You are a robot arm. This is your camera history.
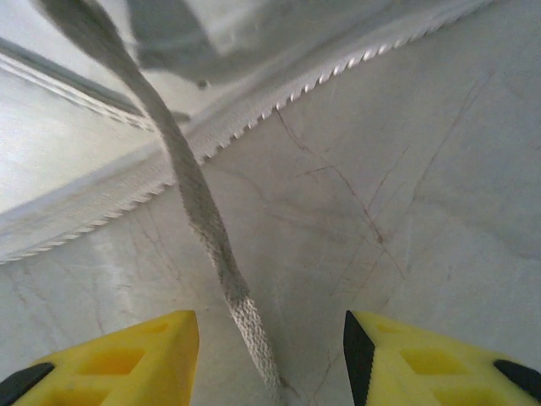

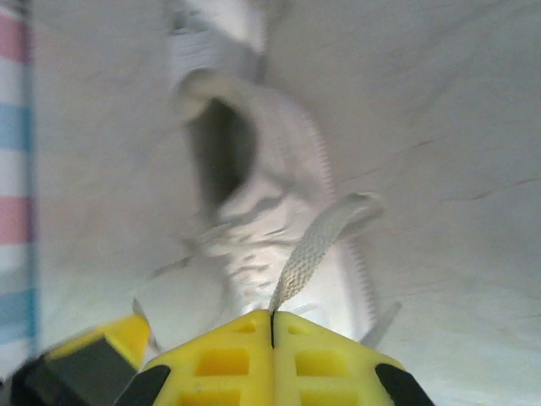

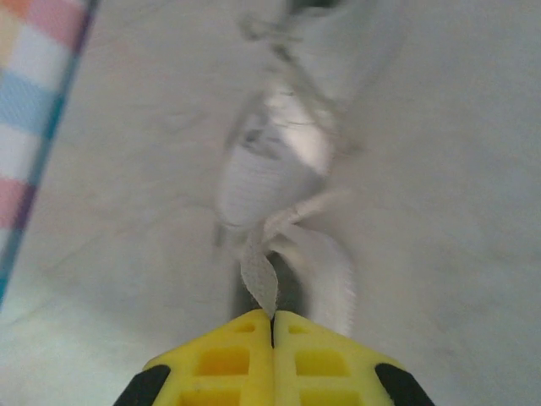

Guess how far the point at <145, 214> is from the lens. 43.0 cm.
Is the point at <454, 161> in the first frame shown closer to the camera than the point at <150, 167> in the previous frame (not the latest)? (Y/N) Y.
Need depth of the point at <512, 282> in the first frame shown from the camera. 9.9 cm.
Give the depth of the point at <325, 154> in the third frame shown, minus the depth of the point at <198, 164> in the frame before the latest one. 6.1 cm.
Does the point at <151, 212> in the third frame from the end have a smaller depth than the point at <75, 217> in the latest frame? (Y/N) Y.
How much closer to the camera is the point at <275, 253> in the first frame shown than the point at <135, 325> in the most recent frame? 29.7 cm.
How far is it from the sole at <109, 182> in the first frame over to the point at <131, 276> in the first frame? 3.0 cm.
